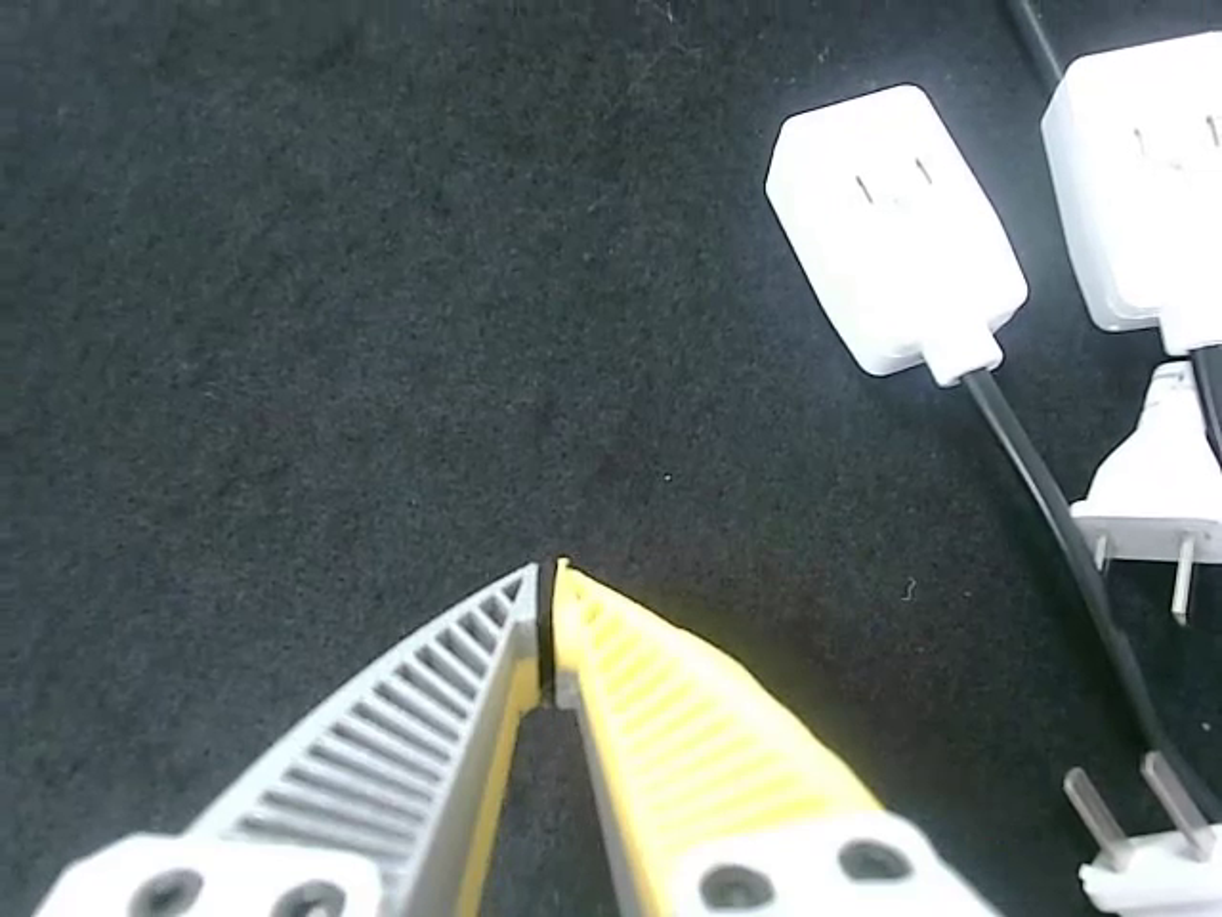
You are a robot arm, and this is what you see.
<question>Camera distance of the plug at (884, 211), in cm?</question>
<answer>15.6 cm</answer>
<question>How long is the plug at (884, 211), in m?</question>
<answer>0.055 m</answer>
